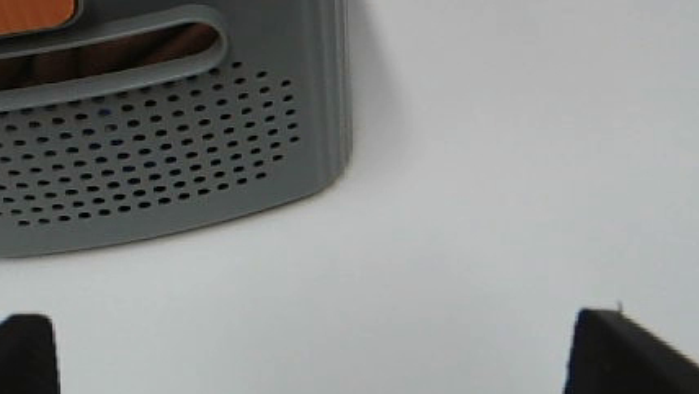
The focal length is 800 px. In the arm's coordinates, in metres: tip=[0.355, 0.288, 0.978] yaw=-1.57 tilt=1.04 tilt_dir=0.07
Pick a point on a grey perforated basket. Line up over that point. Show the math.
Grey perforated basket: at (136, 144)
Going straight down, the gripper lands: below the image
Gap right in the image ≈ -0.099 m
Gap up in the image ≈ 0.193 m
Image right, in the arm's axes = (cos(yaw), sin(yaw)) = (cos(-1.57), sin(-1.57)) = (0.001, -1.000)
Image up, in the arm's axes = (-sin(yaw), cos(yaw)) = (1.000, 0.001)
Move = gap right × image right + gap up × image up = -0.099 × (0.001, -1.000) + 0.193 × (1.000, 0.001) = (0.193, 0.099) m
Goal = tip + move = (0.355, 0.288) + (0.193, 0.099) = (0.548, 0.387) m
Distance to move = √(0.193² + 0.099²) = 0.217 m
Lined up before the move (within 0.02 m)? 0.217 ≥ 0.02, so no
